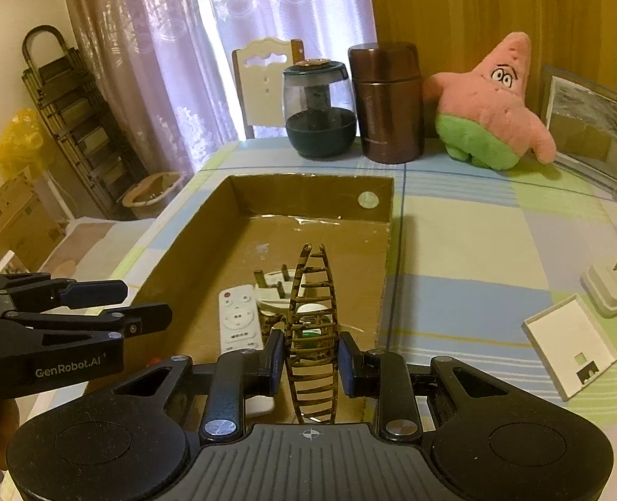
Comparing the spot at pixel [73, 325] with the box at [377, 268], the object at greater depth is the box at [377, 268].
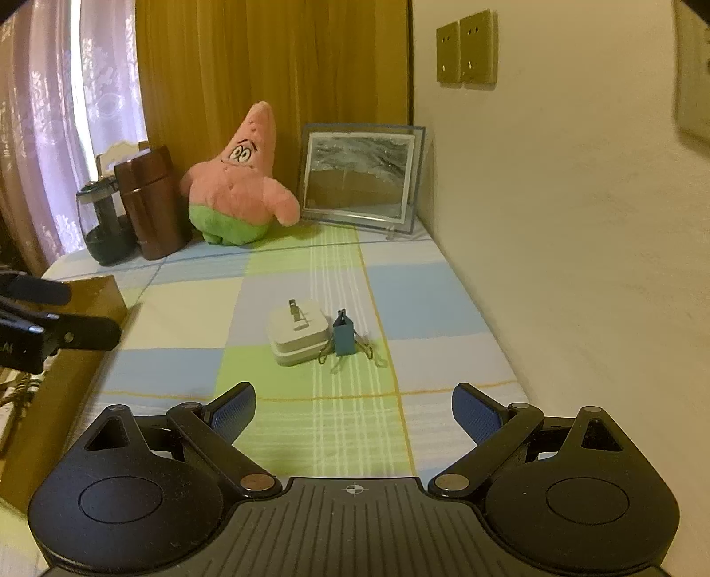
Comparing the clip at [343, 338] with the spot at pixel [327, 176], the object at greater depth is the spot at pixel [327, 176].
